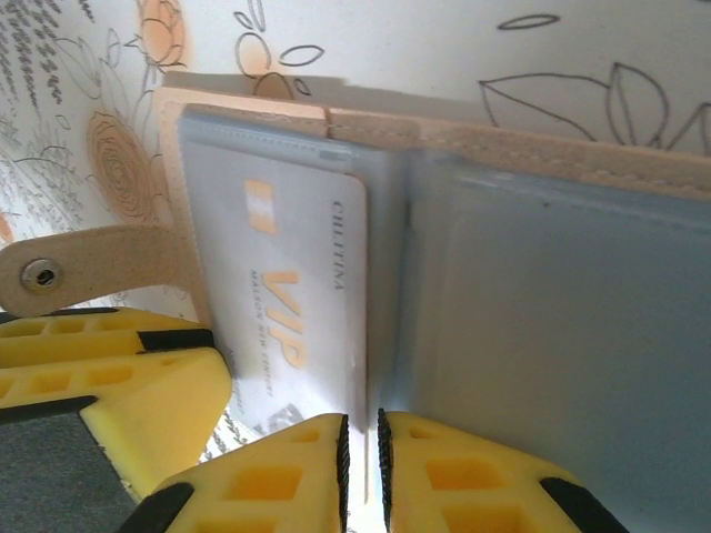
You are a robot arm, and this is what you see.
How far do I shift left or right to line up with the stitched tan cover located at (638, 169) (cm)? 3.5 cm to the right.
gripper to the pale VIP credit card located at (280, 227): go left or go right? Left.
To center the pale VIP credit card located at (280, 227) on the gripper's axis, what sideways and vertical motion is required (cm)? 1.7 cm to the left, 4.1 cm up.
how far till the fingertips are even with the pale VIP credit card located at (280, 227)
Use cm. Approx. 1.6 cm.
